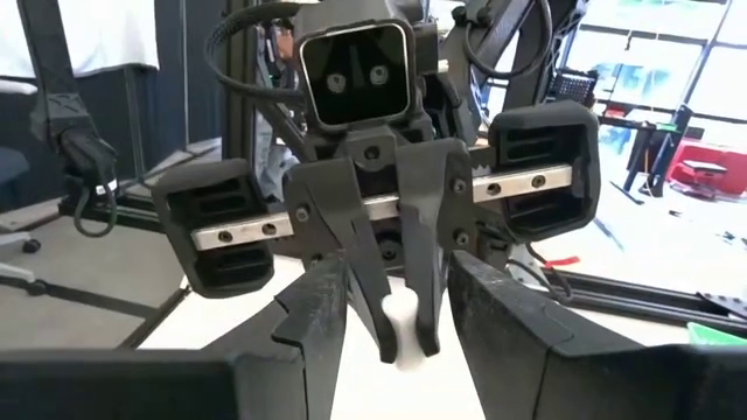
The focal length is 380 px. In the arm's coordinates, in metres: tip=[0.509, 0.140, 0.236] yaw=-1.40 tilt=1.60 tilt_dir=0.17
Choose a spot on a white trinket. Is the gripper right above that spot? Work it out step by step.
White trinket: pixel (400, 315)
Going straight down, the gripper lands at: (403, 295)
Gap right in the image ≈ -0.001 m
Gap up in the image ≈ -0.007 m
Image right, in the arm's axes = (cos(yaw), sin(yaw)) = (cos(-1.40), sin(-1.40)) = (0.170, -0.985)
Image up, in the arm's axes = (-sin(yaw), cos(yaw)) = (0.985, 0.170)
Move = gap right × image right + gap up × image up = -0.001 × (0.170, -0.985) + (-0.007) × (0.985, 0.170) = (-0.007, 0.000) m
Goal = tip + move = (0.509, 0.140) + (-0.007, 0.000) = (0.502, 0.140) m
Distance to move = √((-0.007)² + 0.000²) = 0.007 m
Lined up (within 0.02 m)? 0.007 < 0.02, so yes
